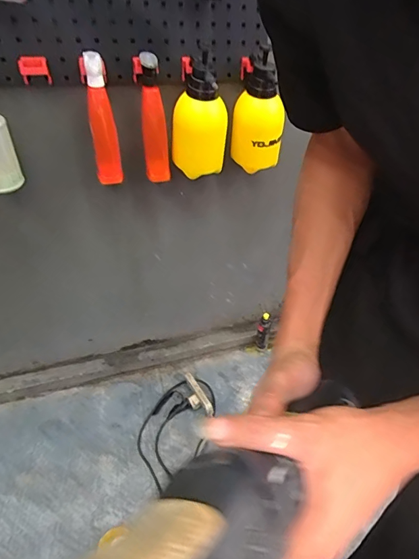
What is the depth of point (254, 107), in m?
0.98
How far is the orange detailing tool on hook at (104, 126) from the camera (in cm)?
92.5
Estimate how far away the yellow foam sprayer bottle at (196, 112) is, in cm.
98.2
